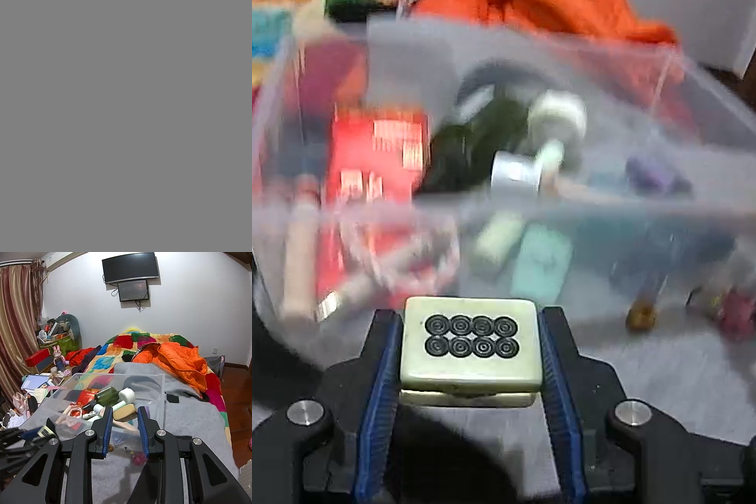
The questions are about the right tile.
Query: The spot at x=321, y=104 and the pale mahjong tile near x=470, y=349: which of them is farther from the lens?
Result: The spot at x=321, y=104
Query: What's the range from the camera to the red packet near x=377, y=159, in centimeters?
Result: 24.2 cm
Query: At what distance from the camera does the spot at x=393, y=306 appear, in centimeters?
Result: 17.7 cm
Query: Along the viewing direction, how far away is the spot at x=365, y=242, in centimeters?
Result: 14.8 cm
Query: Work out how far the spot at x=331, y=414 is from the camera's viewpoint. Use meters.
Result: 0.079 m
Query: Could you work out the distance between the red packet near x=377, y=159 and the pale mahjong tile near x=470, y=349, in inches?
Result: 6.2 in
